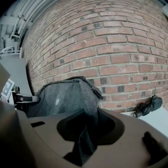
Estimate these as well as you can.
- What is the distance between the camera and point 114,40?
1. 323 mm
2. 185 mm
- 2
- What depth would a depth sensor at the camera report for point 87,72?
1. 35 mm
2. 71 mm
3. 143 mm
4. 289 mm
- 4
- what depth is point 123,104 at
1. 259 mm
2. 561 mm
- 1
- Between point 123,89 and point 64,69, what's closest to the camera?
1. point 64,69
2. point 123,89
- 2
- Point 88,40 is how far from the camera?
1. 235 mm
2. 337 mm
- 1
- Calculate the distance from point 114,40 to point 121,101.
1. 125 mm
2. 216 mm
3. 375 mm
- 3
